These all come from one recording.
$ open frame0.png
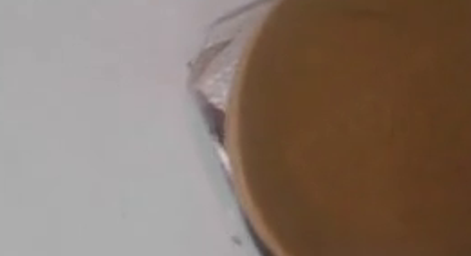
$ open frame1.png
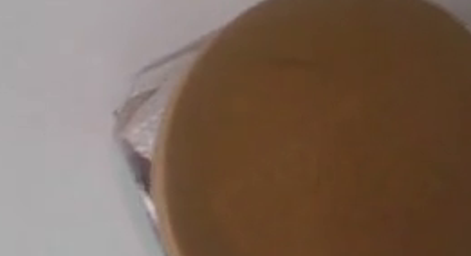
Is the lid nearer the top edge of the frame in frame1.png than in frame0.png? no
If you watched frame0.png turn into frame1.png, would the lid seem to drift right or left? left
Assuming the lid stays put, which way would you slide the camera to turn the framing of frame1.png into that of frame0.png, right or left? left
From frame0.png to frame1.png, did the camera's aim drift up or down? up
